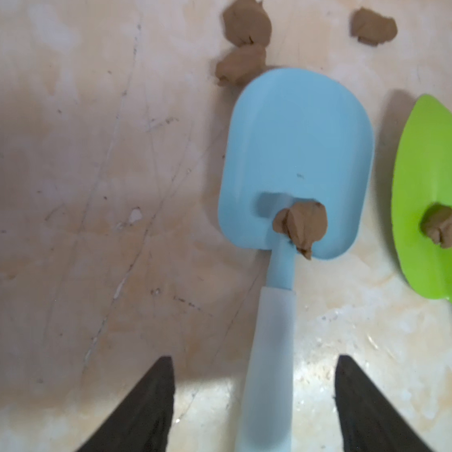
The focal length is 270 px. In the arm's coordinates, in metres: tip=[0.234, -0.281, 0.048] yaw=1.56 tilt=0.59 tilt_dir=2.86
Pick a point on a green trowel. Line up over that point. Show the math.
Green trowel: at (446, 196)
Going straight down, the gripper lands at: (238, 333)
Gap right in the image ≈ 0.117 m
Gap up in the image ≈ 0.066 m
Image right, in the arm's axes = (cos(yaw), sin(yaw)) = (cos(1.56), sin(1.56)) = (0.011, 1.000)
Image up, in the arm's axes = (-sin(yaw), cos(yaw)) = (-1.000, 0.011)
Move = gap right × image right + gap up × image up = 0.117 × (0.011, 1.000) + 0.066 × (-1.000, 0.011) = (-0.065, 0.118) m
Goal = tip + move = (0.234, -0.281) + (-0.065, 0.118) = (0.169, -0.163) m
Length of the move = √((-0.065)² + 0.118²) = 0.135 m
Lined up before the move (within 0.02 m)? 0.135 ≥ 0.02, so no
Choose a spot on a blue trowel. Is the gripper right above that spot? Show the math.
Blue trowel: at (295, 162)
Going straight down, the gripper lands at: (238, 333)
Gap right in the image ≈ 0.028 m
Gap up in the image ≈ 0.079 m
Image right, in the arm's axes = (cos(yaw), sin(yaw)) = (cos(1.56), sin(1.56)) = (0.011, 1.000)
Image up, in the arm's axes = (-sin(yaw), cos(yaw)) = (-1.000, 0.011)
Move = gap right × image right + gap up × image up = 0.028 × (0.011, 1.000) + 0.079 × (-1.000, 0.011) = (-0.079, 0.029) m
Goal = tip + move = (0.234, -0.281) + (-0.079, 0.029) = (0.155, -0.252) m
Length of the move = √((-0.079)² + 0.029²) = 0.084 m
Lined up (within 0.02 m)? 0.084 ≥ 0.02, so no
